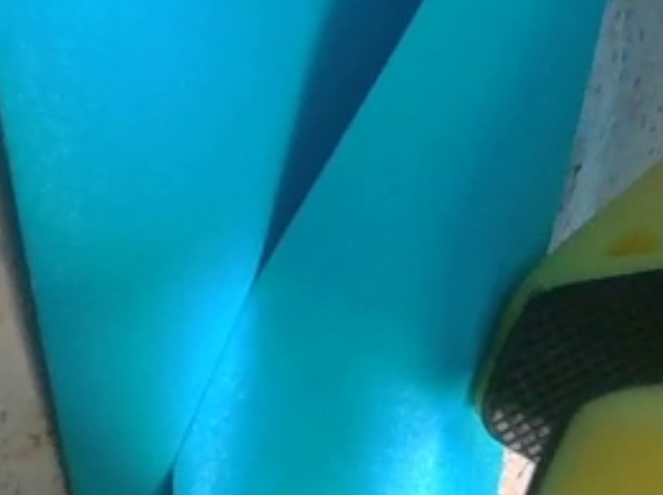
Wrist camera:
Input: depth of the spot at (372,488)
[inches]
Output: About 4.1 inches.
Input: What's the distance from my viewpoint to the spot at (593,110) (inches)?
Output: About 5.4 inches.
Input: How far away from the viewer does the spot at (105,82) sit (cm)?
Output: About 6.5 centimetres.
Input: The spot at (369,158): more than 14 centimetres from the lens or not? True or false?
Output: False.
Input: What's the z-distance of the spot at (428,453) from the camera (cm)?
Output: About 11.1 centimetres.
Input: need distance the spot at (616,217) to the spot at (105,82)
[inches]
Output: About 2.4 inches.
